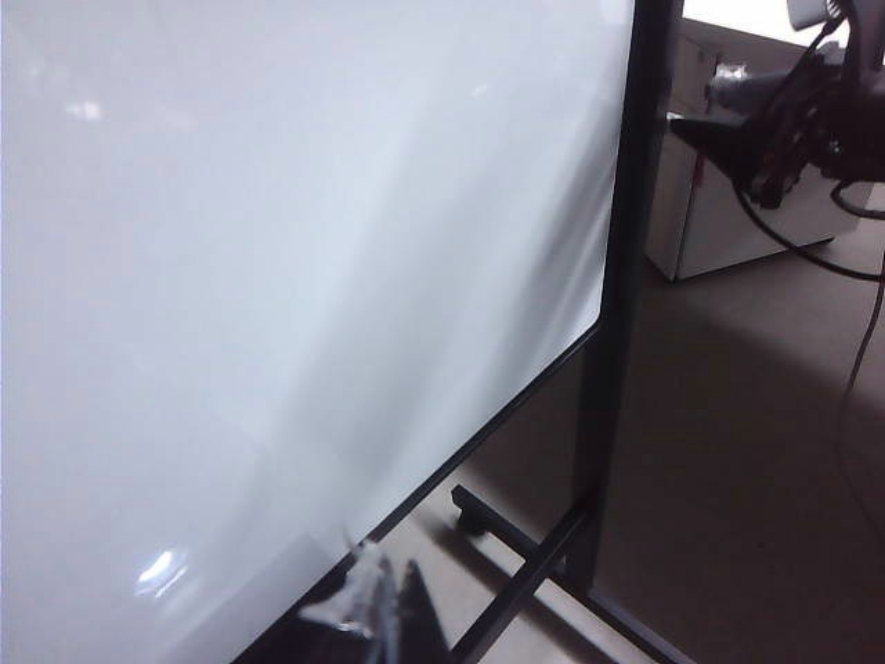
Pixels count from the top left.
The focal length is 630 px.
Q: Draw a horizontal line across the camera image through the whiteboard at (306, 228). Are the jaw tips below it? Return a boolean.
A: true
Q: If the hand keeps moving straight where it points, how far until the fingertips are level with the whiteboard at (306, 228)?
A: 20.7 centimeters
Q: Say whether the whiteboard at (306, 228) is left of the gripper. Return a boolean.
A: true
